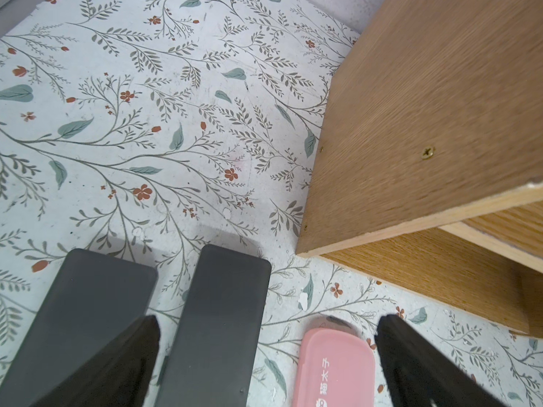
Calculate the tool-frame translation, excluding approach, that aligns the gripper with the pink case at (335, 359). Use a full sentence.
Aligning the claw with the pink case in the gripper's frame takes 2.3 in right and 5.8 in down.

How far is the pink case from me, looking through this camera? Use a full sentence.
The camera sees the pink case at a depth of 8.9 in.

